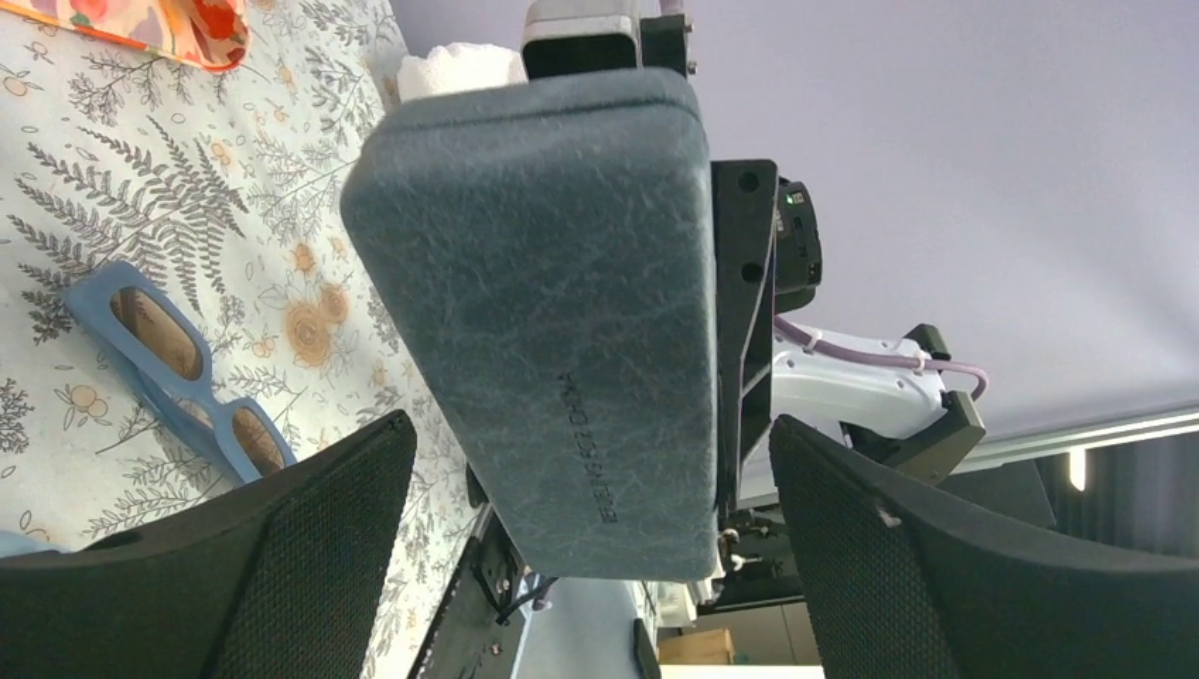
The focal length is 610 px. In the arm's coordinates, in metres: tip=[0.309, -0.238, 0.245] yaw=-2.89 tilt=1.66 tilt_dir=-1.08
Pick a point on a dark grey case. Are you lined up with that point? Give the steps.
Dark grey case: at (526, 197)
Spot straight below the gripper: (553, 433)
Gap right in the picture ≈ -0.063 m
Gap up in the picture ≈ -0.018 m (measured in the arm's xy plane; from this camera angle, the point appears above the landing spot)
Picture right, in the arm's axes = (cos(yaw), sin(yaw)) = (cos(-2.89), sin(-2.89)) = (-0.969, -0.249)
Picture up, in the arm's axes = (-sin(yaw), cos(yaw)) = (0.249, -0.969)
Move = gap right * picture right + gap up * picture up = -0.063 * (-0.969, -0.249) + (-0.018) * (0.249, -0.969) = (0.057, 0.033) m
New position = tip + move = (0.309, -0.238) + (0.057, 0.033) = (0.366, -0.205) m
Length of the move = sqrt(0.057^2 + 0.033^2) = 0.066 m
Lined up (within 0.02 m)? 0.066 >= 0.02, so no
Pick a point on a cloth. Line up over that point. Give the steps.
Cloth: at (177, 163)
Spot straight below the gripper: (553, 433)
Gap right in the picture ≈ -0.071 m
Gap up in the picture ≈ 0.222 m
Picture right, in the arm's axes = (cos(yaw), sin(yaw)) = (cos(-2.89), sin(-2.89)) = (-0.969, -0.249)
Picture up, in the arm's axes = (-sin(yaw), cos(yaw)) = (0.249, -0.969)
Move = gap right * picture right + gap up * picture up = -0.071 * (-0.969, -0.249) + 0.222 * (0.249, -0.969) = (0.124, -0.197) m
New position = tip + move = (0.309, -0.238) + (0.124, -0.197) = (0.433, -0.435) m
Length of the move = sqrt(0.124^2 + (-0.197)^2) = 0.233 m
Lined up to begin with (within 0.02 m)? 0.233 >= 0.02, so no
